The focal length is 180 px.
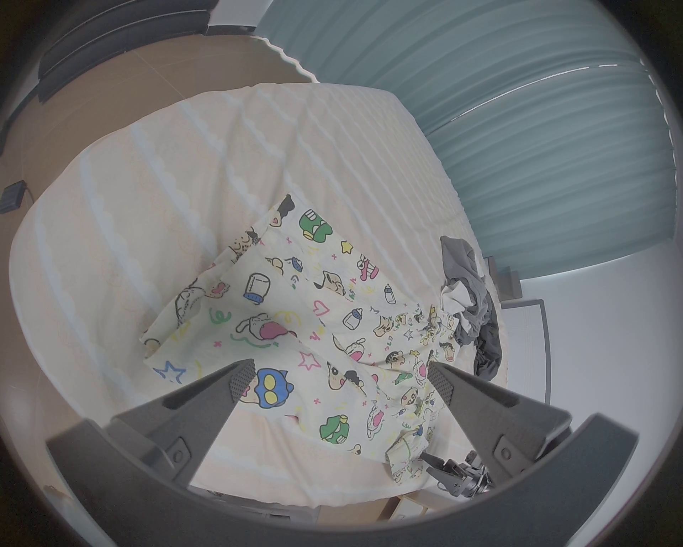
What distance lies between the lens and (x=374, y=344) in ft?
0.941

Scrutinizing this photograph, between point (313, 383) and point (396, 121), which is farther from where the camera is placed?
point (396, 121)

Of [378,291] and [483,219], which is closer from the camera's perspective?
[378,291]

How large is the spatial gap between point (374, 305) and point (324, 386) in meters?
0.147

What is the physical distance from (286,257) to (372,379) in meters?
0.210

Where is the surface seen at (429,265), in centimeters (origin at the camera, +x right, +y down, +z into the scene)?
(24.3, -2.3, 48.3)

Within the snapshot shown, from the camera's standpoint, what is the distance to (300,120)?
0.286 m

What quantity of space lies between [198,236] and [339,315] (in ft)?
0.637

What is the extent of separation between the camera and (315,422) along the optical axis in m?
0.181

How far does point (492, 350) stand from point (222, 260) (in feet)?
3.177

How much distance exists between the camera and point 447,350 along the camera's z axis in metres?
0.421

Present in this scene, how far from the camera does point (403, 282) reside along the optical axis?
0.380m

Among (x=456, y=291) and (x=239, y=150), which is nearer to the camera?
(x=239, y=150)

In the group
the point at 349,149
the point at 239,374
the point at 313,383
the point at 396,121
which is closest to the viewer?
the point at 239,374

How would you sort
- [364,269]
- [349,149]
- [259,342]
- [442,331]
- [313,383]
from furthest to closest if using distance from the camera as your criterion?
[442,331], [349,149], [364,269], [313,383], [259,342]

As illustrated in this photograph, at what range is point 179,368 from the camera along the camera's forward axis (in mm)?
110

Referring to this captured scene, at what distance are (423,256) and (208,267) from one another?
46.5 centimetres

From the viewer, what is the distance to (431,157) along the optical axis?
32.18 inches

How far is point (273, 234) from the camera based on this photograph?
20.5 centimetres

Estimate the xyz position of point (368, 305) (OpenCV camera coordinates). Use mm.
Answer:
(43, 50, 284)

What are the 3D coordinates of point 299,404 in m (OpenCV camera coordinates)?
(-0.045, 0.140, 0.171)

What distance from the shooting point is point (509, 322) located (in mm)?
1393
